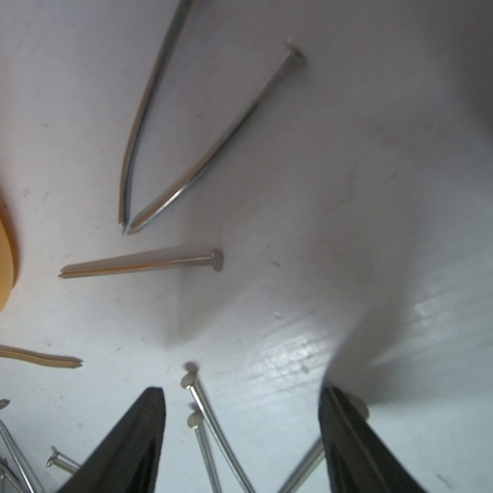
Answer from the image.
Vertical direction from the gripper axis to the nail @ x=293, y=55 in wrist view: up
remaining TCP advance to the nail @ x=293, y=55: 2 cm
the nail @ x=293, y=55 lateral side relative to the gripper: right
